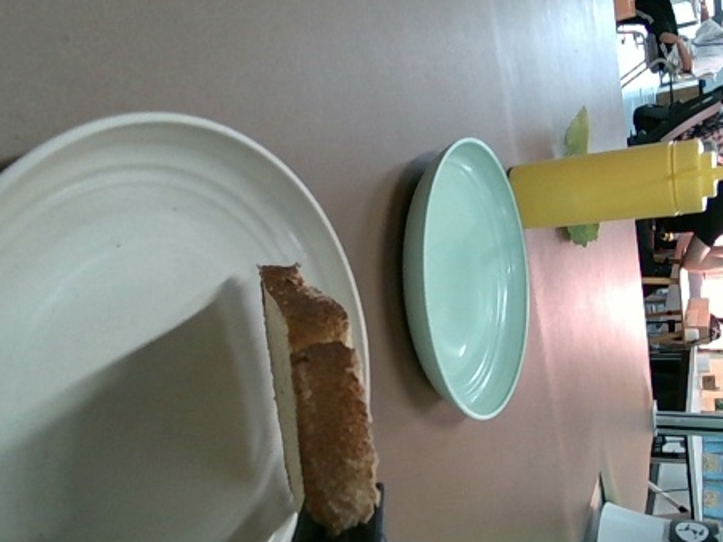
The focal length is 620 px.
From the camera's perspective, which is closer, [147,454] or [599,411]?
[147,454]

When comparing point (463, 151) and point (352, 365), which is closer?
point (352, 365)

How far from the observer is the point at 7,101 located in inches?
7.62

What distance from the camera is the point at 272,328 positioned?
0.195 metres

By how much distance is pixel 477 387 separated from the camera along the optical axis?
464mm

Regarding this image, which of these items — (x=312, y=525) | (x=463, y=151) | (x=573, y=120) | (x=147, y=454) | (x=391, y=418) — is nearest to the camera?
(x=312, y=525)

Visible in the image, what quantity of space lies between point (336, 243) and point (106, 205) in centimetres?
11.2

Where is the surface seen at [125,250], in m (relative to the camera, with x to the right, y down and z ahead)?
(-0.081, -0.007, 0.217)

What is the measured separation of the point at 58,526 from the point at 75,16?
0.166 metres

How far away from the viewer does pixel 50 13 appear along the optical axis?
20.7 centimetres

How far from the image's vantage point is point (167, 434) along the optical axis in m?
0.227

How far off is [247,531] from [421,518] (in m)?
0.177

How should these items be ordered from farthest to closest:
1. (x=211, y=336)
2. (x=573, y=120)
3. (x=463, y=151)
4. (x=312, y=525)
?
(x=573, y=120), (x=463, y=151), (x=211, y=336), (x=312, y=525)

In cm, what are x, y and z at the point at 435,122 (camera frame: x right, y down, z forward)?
(5.6, -11.0, 46.1)

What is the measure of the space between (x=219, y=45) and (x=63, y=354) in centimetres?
15.1

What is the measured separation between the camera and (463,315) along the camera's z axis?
47.0 centimetres

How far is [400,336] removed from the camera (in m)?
0.391

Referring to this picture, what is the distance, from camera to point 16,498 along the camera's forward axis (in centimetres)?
17.6

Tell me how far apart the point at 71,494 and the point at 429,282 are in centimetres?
27.5

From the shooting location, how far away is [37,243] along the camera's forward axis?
18.8 centimetres

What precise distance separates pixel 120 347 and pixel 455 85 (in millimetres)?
373

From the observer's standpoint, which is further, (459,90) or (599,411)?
(599,411)

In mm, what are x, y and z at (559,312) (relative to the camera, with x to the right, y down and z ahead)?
(237, 50, 733)
